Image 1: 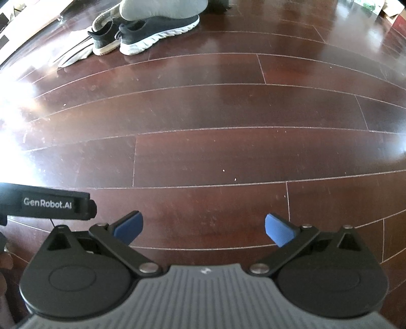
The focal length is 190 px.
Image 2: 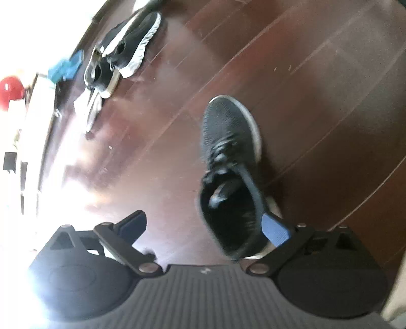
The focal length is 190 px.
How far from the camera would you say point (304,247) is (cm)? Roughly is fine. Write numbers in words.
Seven centimetres
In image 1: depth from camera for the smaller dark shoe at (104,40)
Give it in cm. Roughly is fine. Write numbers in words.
Forty-two centimetres
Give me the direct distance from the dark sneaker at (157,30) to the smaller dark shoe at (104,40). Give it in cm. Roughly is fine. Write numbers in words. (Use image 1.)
Seventeen centimetres
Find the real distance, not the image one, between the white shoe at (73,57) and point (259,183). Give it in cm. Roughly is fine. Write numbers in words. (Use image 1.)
Seventy centimetres
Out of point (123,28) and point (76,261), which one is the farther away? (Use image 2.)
Point (123,28)
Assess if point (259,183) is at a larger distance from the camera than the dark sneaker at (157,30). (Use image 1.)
No
